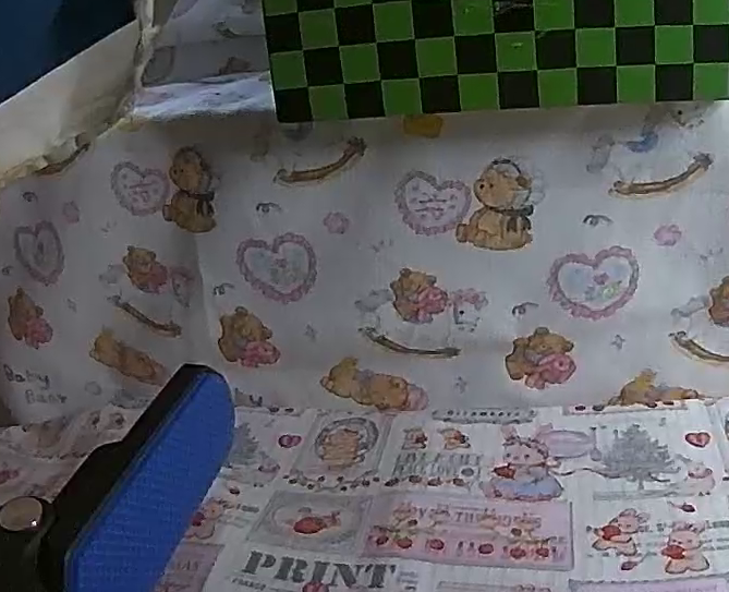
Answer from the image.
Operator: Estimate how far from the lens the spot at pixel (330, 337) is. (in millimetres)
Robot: Depth: 297 mm.
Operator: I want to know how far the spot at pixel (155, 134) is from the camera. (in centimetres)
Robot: Its depth is about 27.6 cm.
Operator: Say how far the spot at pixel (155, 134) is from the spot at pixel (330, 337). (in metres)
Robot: 0.116 m
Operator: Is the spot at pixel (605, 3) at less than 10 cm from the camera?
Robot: nope
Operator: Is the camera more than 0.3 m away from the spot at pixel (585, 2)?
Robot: nope
